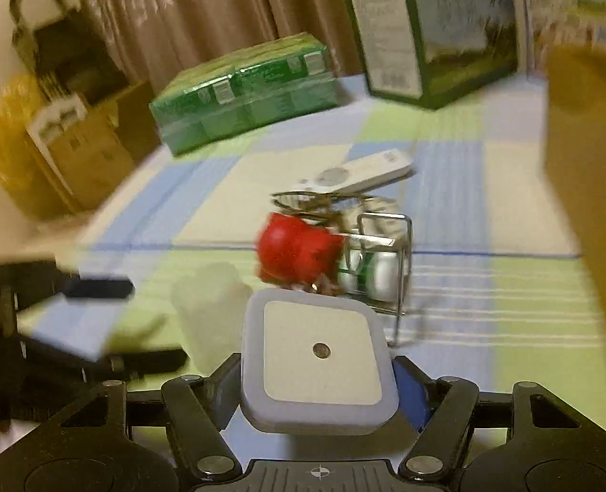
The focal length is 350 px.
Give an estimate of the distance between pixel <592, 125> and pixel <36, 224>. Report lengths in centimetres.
Around 186.5 centimetres, point to point.
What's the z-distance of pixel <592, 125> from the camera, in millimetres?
Around 152 millimetres.
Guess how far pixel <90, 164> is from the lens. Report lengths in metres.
About 1.078 metres.
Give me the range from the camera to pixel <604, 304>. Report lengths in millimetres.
Roughly 156 millimetres.
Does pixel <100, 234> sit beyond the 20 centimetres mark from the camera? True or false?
true
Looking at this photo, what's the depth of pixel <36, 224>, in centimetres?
134.5 centimetres, roughly.
